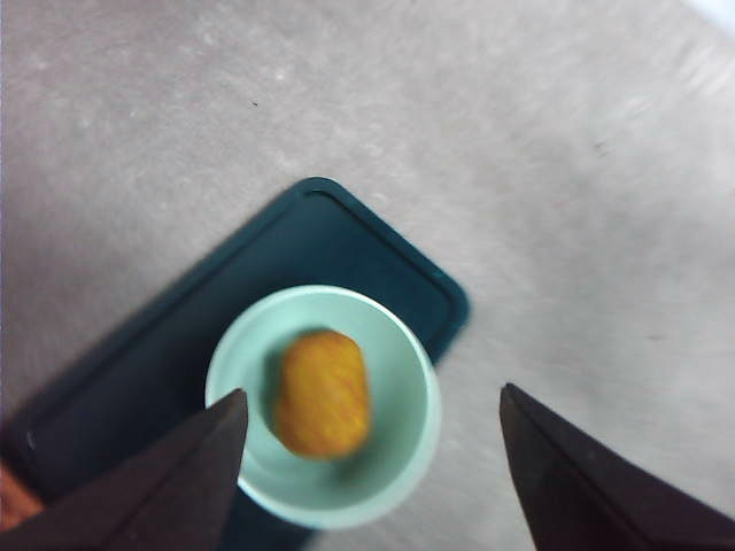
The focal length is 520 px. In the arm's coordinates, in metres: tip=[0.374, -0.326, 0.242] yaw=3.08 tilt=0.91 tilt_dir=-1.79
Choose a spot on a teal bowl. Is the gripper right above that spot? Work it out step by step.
Teal bowl: pixel (396, 361)
Spot straight below the gripper: (311, 500)
Offset right in the picture ~ 0.045 m
Offset up in the picture ~ 0.078 m
Picture right, in the arm's axes = (cos(yaw), sin(yaw)) = (cos(3.08), sin(3.08)) = (-0.998, 0.062)
Picture up, in the arm's axes = (-sin(yaw), cos(yaw)) = (-0.062, -0.998)
Move = offset right * picture right + offset up * picture up = 0.045 * (-0.998, 0.062) + 0.078 * (-0.062, -0.998) = (-0.050, -0.075) m
New position = tip + move = (0.374, -0.326) + (-0.050, -0.075) = (0.324, -0.401) m
Distance to move = sqrt((-0.050)**2 + (-0.075)**2) = 0.090 m
Lined up (within 0.02 m)? 0.090 >= 0.02, so no
